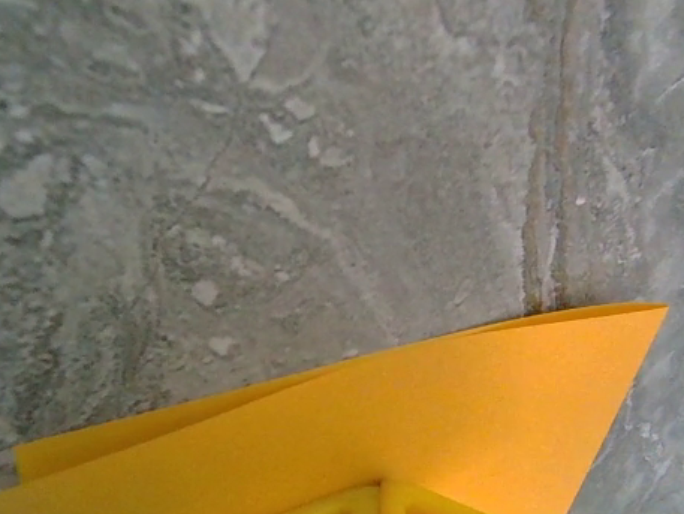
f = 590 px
Tell me how far into the scene the spot at pixel (232, 373) sits, measured from the camera. I need it in centimetres. Roughly is fine. Reply in plain English.
=> The spot at pixel (232, 373) lies at roughly 6 centimetres from the camera.
Estimate depth: the spot at pixel (294, 381). I need it in centimetres. Roughly is fine. Reply in plain English.
=> The spot at pixel (294, 381) has a depth from the camera of 7 centimetres.
Is it the spot at pixel (358, 484) or the spot at pixel (83, 78) that's farther from the camera? Reply in plain English.
=> Comparing how far the spot at pixel (358, 484) and the spot at pixel (83, 78) are from the camera, the farther is the spot at pixel (358, 484).
Guess how far the spot at pixel (358, 357) is from the lens. I need it in centimetres. Roughly is fine. Reply in plain English.
=> The spot at pixel (358, 357) appears at a camera distance of 7 centimetres.
Tell me the distance from the viewpoint to the spot at pixel (222, 113). I need it in centimetres. Roughly is fine. Reply in plain English.
=> From where the picture was taken, the spot at pixel (222, 113) is about 5 centimetres away.
